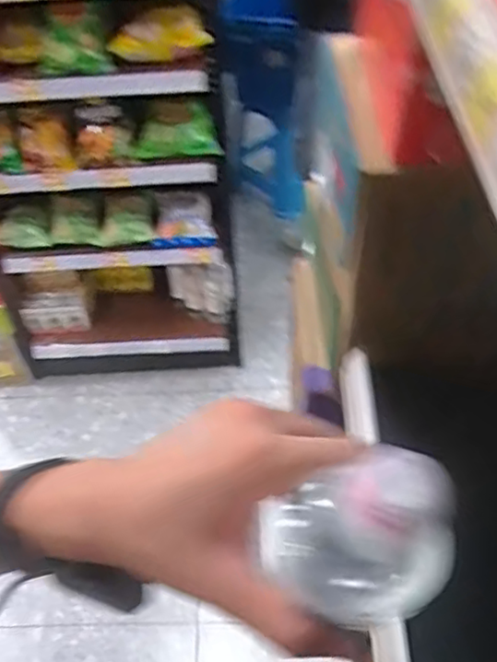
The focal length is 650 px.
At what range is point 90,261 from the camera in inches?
76.67

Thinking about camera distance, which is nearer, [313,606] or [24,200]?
[313,606]

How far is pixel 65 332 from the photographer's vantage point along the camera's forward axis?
2082 millimetres

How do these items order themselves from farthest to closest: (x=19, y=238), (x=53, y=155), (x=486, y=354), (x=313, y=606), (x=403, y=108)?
(x=19, y=238)
(x=53, y=155)
(x=486, y=354)
(x=403, y=108)
(x=313, y=606)

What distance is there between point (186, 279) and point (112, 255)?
0.737ft

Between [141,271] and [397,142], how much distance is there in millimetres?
1535

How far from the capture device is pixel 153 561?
0.279 metres

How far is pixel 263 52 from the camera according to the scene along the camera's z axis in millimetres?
2439

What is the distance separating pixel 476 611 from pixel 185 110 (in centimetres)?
143.1

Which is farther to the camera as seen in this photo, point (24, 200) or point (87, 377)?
point (87, 377)

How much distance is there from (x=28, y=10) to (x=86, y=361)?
96.4 cm

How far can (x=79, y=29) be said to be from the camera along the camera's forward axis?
1673 mm

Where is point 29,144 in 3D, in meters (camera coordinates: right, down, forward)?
(-0.561, -0.461, 1.751)

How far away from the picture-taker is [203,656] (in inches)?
57.16

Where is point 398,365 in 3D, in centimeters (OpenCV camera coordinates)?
(13.9, 3.4, 61.1)

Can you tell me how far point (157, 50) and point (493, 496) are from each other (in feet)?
4.314

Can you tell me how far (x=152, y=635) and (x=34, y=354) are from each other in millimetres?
1001

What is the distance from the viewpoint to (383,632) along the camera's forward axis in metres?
0.408

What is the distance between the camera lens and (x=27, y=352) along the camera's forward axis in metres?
2.088

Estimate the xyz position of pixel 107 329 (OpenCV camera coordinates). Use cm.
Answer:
(-45.1, 0.3, 209.1)

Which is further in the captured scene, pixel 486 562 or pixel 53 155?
pixel 53 155

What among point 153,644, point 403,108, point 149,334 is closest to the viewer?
point 403,108

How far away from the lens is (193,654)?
145.3cm
